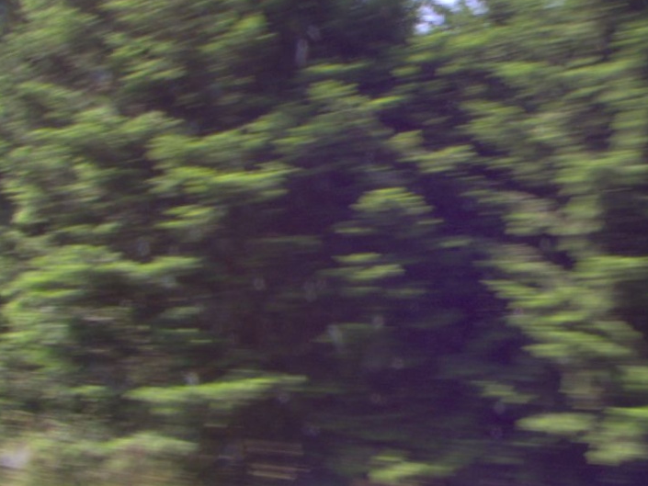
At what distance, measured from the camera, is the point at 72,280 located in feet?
35.4

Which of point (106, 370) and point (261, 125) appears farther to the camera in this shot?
point (106, 370)

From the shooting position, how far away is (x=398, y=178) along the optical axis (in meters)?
11.2

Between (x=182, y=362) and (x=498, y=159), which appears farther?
(x=498, y=159)

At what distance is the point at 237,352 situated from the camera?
35.1ft

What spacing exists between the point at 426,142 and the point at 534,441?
4113 millimetres

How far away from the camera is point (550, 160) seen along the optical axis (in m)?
10.7

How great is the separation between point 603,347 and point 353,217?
431 centimetres

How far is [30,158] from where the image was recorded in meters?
11.9

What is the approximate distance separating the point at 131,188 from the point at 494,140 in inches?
172

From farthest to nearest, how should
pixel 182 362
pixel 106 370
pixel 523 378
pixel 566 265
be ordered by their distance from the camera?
pixel 106 370 → pixel 566 265 → pixel 182 362 → pixel 523 378

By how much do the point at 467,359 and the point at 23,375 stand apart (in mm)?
5778

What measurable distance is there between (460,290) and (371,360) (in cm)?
157

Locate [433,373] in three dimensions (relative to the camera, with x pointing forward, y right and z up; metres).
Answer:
(11.08, 1.36, -1.55)

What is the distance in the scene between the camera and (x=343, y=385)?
430 inches

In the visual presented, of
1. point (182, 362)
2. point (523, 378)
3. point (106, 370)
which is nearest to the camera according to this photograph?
point (523, 378)

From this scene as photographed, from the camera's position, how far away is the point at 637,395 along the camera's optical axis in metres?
8.38

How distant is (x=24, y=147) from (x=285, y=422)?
5.76m

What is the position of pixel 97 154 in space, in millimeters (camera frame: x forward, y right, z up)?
(11300, -2582, 971)

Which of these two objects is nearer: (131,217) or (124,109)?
(131,217)

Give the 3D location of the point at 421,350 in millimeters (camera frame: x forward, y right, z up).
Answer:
(11565, 1270, -1334)

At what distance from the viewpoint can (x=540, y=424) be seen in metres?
9.08

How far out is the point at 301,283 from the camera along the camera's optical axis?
1077cm
